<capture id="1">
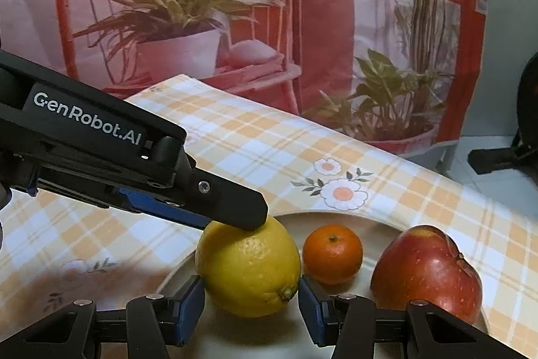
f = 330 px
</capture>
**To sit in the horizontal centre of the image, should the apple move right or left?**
left

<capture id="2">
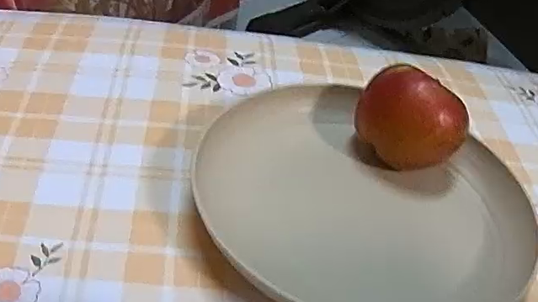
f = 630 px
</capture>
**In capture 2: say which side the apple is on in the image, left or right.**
right

